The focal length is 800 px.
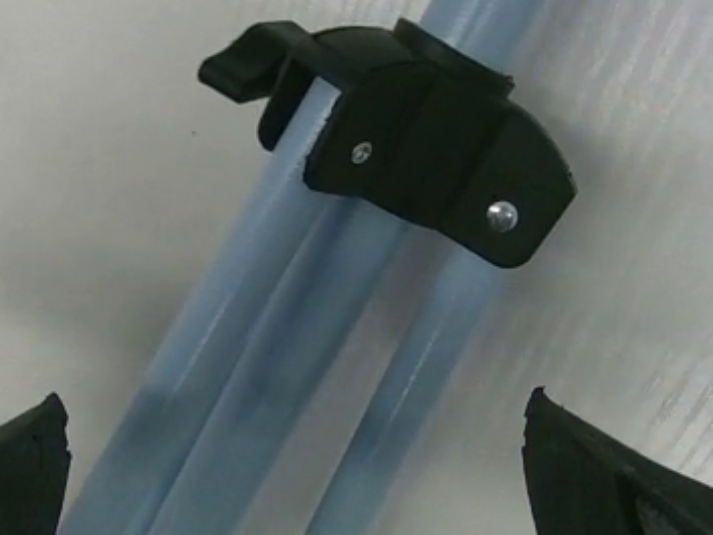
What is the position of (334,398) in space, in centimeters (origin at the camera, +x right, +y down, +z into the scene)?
(-0.6, 3.5, 21.2)

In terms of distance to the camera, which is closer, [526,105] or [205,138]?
[526,105]

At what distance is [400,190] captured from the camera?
0.143 meters

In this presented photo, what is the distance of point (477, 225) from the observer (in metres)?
0.148

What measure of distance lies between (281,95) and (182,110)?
0.069 m

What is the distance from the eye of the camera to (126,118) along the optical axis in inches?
8.23

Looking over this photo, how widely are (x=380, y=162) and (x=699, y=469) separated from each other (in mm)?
115

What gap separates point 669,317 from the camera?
184 mm

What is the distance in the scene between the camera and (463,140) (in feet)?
0.462

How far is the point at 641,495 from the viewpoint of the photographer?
0.314ft

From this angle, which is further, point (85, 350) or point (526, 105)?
point (85, 350)

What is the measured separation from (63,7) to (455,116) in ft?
0.401

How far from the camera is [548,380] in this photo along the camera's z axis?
19.5 cm

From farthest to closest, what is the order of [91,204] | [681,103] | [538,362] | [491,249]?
[91,204] → [538,362] → [681,103] → [491,249]

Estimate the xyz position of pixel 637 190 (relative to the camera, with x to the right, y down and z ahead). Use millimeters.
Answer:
(62, -17, 179)

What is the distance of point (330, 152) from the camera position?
133 millimetres

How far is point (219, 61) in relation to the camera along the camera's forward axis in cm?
15.1

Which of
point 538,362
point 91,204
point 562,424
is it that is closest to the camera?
point 562,424

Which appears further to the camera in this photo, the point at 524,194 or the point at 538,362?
the point at 538,362

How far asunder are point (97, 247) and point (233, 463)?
8.7 cm

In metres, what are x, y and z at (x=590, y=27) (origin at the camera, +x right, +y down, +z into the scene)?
(0.050, -0.051, 0.174)

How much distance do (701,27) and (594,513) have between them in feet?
0.359

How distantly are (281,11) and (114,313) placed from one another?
9.7 centimetres
